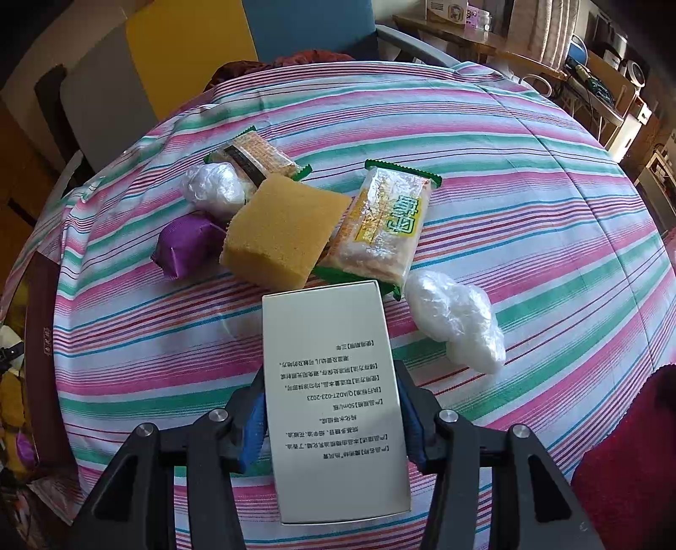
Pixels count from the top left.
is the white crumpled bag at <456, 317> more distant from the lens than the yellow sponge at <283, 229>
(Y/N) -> N
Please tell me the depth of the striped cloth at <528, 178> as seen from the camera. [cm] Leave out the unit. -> 18.6
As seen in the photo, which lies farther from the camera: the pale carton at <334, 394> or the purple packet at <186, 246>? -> purple packet
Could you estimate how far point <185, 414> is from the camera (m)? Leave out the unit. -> 0.139
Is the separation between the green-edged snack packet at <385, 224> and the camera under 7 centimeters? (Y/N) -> N
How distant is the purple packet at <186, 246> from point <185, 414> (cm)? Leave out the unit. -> 11.2
